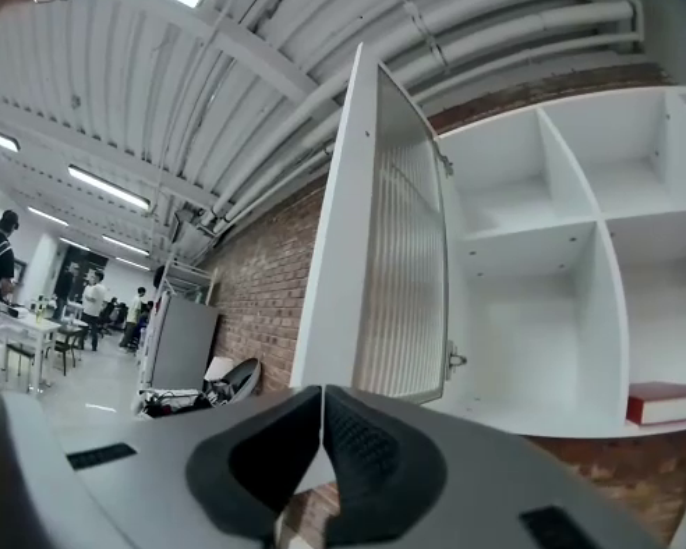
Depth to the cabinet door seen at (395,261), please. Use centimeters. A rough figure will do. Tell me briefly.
Around 20 cm.
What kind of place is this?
It is a large indoor workspace with a brick wall, exposed ceiling pipes and long ceiling lights.
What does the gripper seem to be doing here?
It seems to be opening or closing the glass-paneled door of a white cabinet.
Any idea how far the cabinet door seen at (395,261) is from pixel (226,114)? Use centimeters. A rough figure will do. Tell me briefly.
I get 199 cm.
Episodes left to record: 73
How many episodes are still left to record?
73 episodes
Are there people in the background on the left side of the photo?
Yes, there are.
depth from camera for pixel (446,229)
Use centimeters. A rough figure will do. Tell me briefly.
37 cm, roughly.
